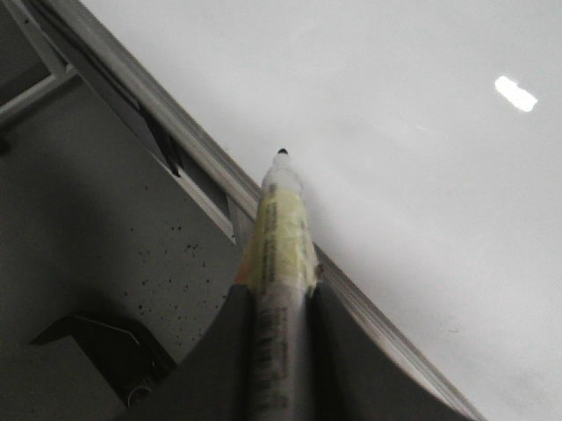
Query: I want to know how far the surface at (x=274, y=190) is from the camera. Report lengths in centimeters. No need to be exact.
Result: 14 cm
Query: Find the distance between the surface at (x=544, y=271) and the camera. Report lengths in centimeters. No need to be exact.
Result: 19 cm
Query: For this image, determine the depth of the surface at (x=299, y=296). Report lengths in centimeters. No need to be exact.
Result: 11 cm
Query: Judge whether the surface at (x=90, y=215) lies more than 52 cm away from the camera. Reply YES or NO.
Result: YES
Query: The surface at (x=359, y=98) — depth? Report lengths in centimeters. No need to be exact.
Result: 21 cm
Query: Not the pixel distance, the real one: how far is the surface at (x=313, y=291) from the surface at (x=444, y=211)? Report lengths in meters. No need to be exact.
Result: 0.12 m
